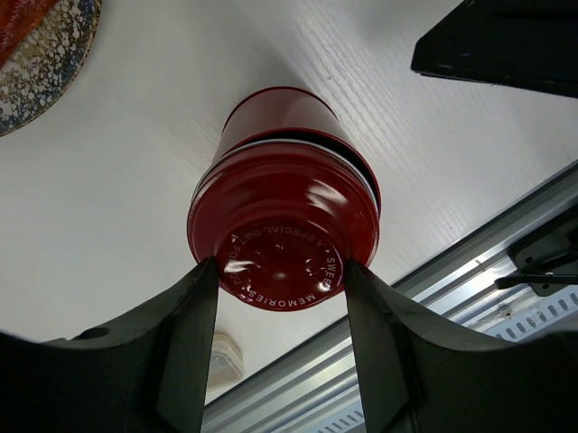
the surface at [65, 307] vs the lid near [284, 225], which is further away
Tell me briefly. Looks like the surface at [65, 307].
How much farther than the surface at [60, 90] is the surface at [174, 255] from the camera in meters? Tell me briefly. 0.086 m more distance.
Camera-to-surface at [194, 142] range in meters? Tell me briefly. About 0.242 m.
How far is the surface at [60, 90] located from the lid near [284, 225] in meters? Answer in a sentence. That's roughly 0.168 m.
How much distance separates the camera from the surface at [125, 89] in meters? Tell me briefly. Approximately 0.223 m.
Depth to the surface at [496, 115], please. In meters, please. Tell me briefly. Looks like 0.243 m.
What is the Euclidean distance between the surface at [174, 255] and the surface at [65, 307] in meters? Tell me briefly. Looks like 0.117 m.
Find the distance between the surface at [23, 140] and the camera. In meters, please. Tell me briefly. 0.235 m or so.
